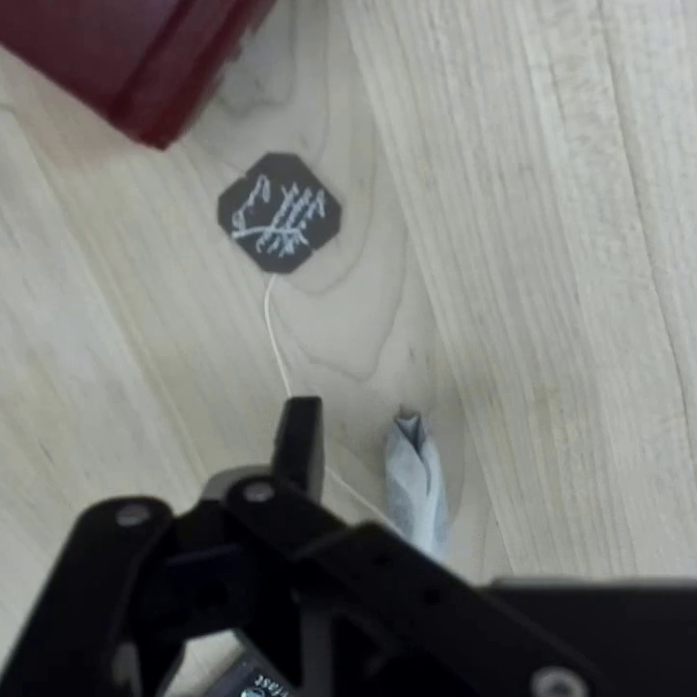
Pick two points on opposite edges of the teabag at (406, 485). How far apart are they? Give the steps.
Actual span ~ 1.9 cm
Opposite edges: (384, 488), (445, 482)
Apparent span = sqrt((445 - 384)**2 + (488 - 482)**2) = 61 px
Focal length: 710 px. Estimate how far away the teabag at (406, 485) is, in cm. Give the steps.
Distance from the camera = focal length * actual span / apparent span = 710 * 1.9 / 61 = 22.1 cm
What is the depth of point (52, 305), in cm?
19.3
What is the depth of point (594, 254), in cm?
20.4
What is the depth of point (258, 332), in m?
0.20
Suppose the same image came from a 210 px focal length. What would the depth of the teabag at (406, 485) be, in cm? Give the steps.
Distance from the camera = focal length * actual span / apparent span = 210 * 1.9 / 61 = 6.5 cm
